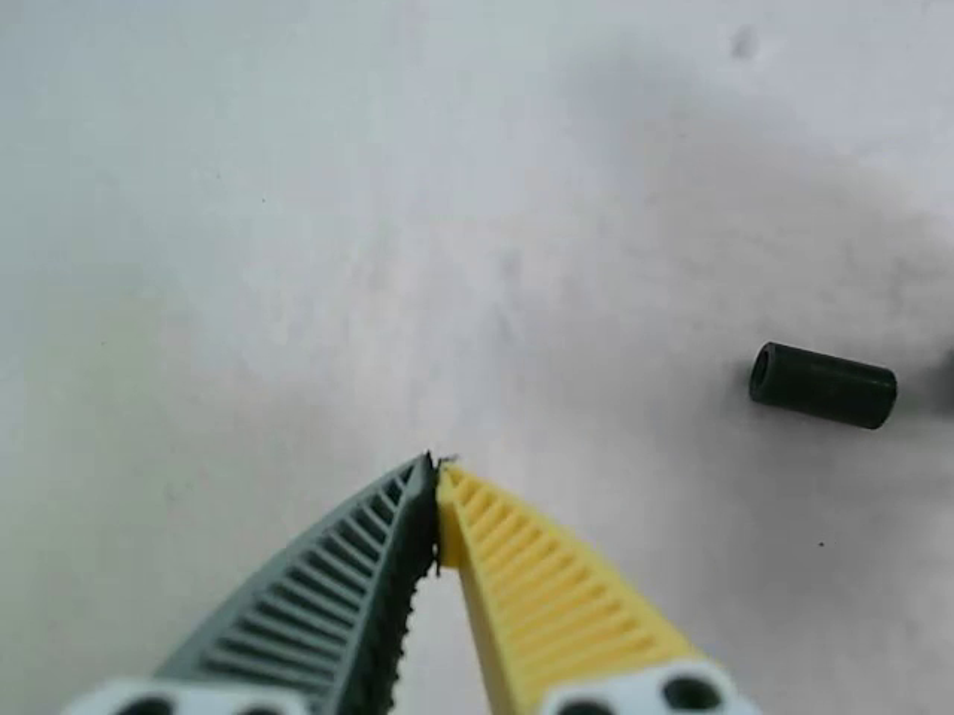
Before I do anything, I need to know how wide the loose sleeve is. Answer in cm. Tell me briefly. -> Close to 1.7cm.
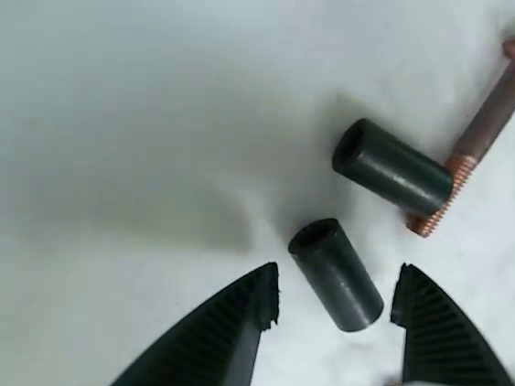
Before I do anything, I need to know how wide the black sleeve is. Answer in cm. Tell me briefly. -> Close to 1.9cm.
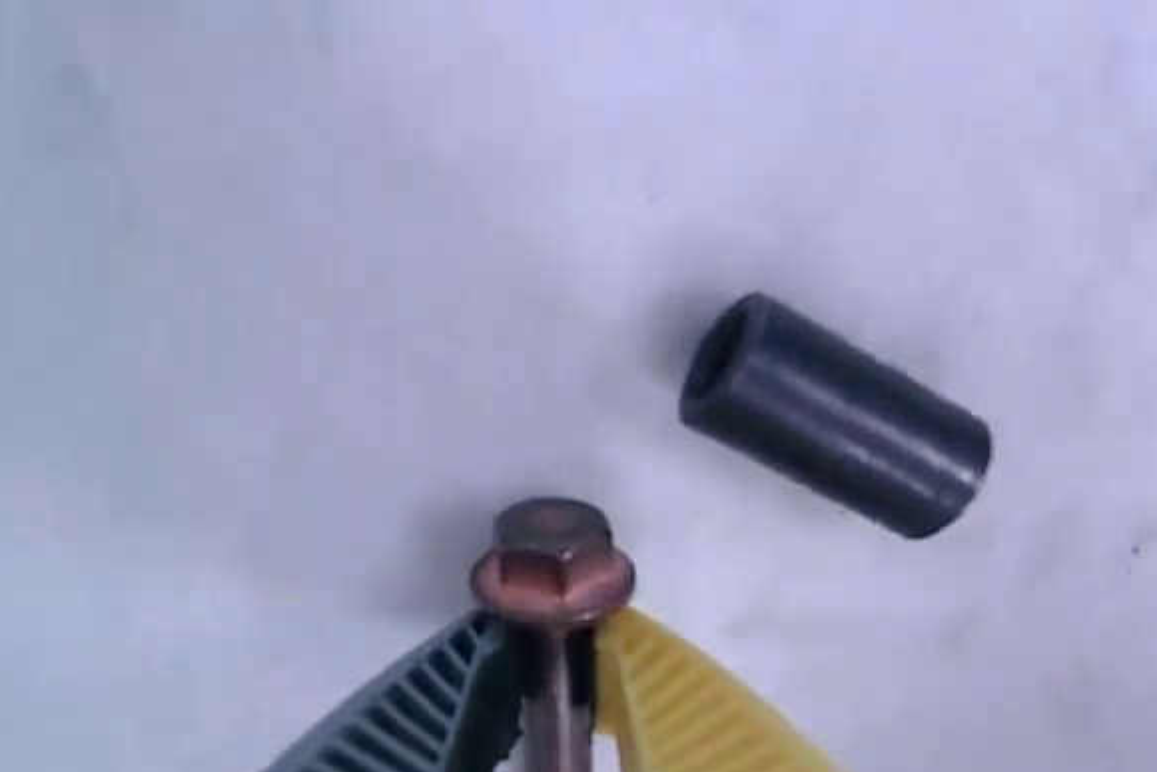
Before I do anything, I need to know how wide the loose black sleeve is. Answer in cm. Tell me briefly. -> Close to 1.8cm.
